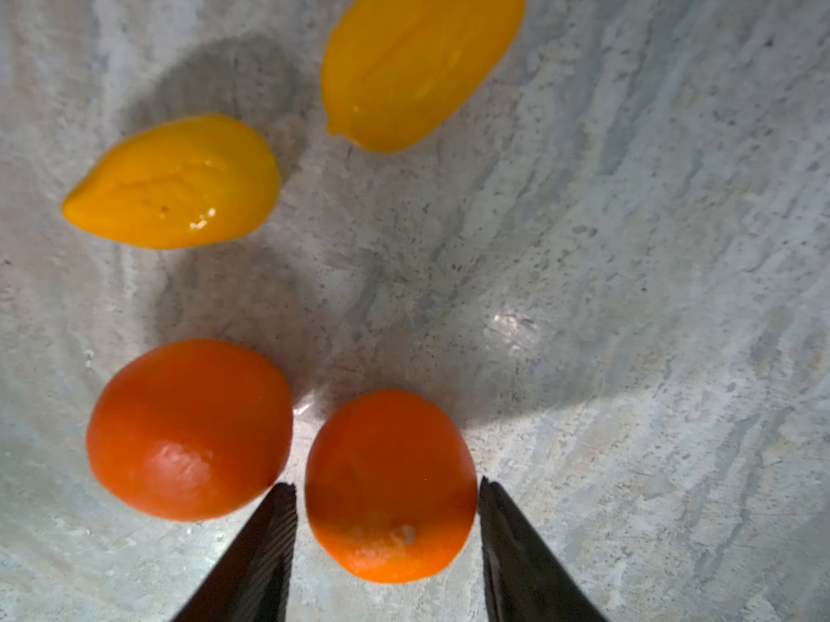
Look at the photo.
How should I move — left/right, up/down — so the gripper aims at the tangerine at <389, 483>?

right by 0.2 centimeters, up by 1.5 centimeters

Estimate the camera's range to the tangerine at <389, 483>.

8.2 centimeters

